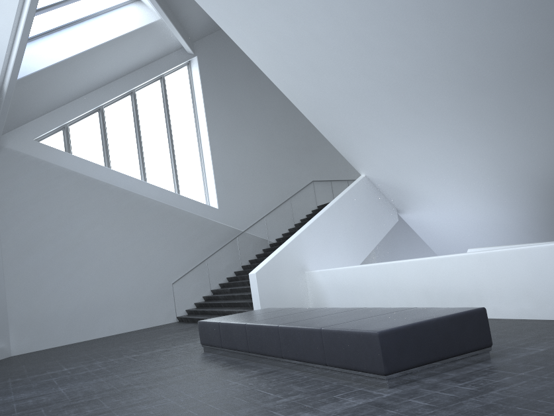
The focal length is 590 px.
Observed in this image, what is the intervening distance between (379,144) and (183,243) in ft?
27.0

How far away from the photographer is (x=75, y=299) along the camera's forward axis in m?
17.5

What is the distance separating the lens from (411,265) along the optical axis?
11212 mm

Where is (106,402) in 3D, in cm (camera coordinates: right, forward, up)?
(-214, 743, -243)

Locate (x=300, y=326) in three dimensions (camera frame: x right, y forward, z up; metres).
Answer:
(0.30, 7.38, -1.49)

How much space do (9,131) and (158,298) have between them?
6.85 metres

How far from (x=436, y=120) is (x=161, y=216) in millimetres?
10658

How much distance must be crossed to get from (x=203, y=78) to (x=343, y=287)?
11.8 meters

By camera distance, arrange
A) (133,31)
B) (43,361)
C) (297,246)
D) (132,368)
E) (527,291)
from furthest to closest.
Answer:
(133,31) > (297,246) > (43,361) > (132,368) > (527,291)

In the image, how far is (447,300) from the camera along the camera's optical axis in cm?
1039

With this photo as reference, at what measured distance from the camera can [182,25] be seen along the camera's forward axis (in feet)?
67.2

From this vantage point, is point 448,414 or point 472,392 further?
point 472,392

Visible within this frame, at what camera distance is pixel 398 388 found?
581cm

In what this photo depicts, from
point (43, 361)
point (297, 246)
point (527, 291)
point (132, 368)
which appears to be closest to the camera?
point (527, 291)

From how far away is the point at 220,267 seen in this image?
21.2 m

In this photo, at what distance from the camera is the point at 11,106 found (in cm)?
1628

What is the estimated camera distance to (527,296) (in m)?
8.81

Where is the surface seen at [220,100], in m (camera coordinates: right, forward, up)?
(-2.18, 22.49, 4.13)

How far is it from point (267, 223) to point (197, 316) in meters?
5.79

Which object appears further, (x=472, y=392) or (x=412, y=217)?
(x=412, y=217)

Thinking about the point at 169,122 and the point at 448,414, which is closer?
the point at 448,414

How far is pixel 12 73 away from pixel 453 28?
429 inches

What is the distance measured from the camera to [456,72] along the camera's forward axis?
34.4 feet
